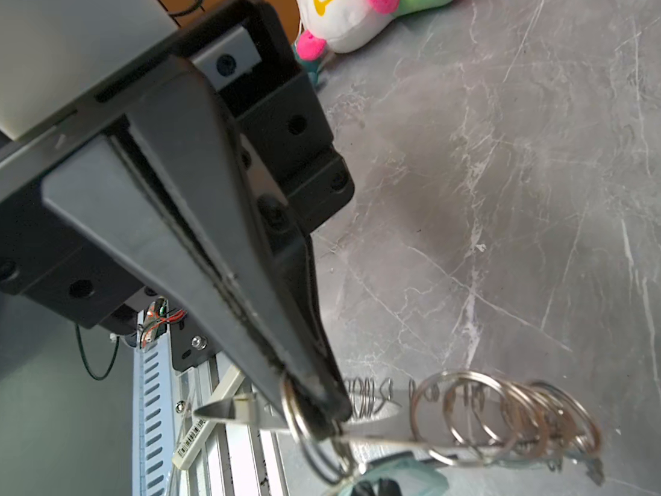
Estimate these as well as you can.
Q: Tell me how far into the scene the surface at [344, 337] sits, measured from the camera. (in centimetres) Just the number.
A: 31.0
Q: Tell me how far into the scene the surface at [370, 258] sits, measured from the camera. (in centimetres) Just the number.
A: 33.4
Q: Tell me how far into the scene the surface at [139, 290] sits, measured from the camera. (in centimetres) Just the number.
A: 14.5
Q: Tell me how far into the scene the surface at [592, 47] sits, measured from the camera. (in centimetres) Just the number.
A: 32.3
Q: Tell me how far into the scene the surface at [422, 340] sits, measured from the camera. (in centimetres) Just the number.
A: 27.7
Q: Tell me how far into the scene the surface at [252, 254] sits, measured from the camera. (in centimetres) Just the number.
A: 8.6
